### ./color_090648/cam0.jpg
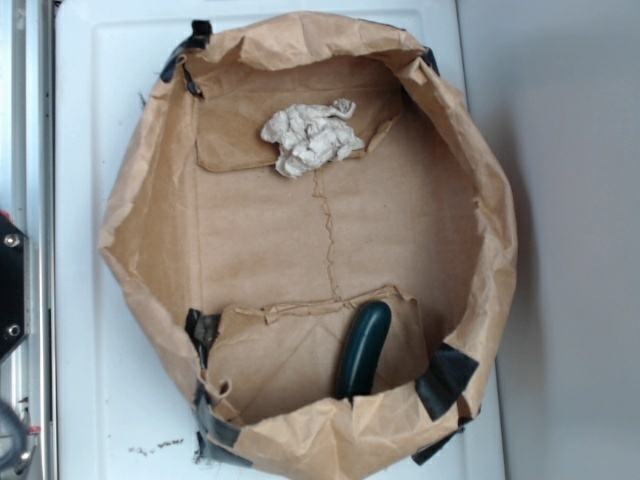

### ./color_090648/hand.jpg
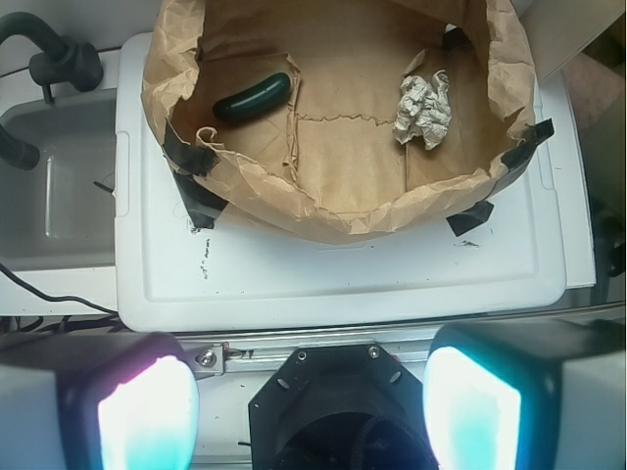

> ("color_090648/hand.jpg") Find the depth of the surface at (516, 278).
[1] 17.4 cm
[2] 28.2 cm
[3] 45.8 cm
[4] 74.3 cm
2
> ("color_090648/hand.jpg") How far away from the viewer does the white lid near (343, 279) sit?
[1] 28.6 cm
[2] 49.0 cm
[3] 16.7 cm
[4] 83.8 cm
1
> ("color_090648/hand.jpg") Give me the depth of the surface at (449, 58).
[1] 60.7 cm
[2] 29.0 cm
2
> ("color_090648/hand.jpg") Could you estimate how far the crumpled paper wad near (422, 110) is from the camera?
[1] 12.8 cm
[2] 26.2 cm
2
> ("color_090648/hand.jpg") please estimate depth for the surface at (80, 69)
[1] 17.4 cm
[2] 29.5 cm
2
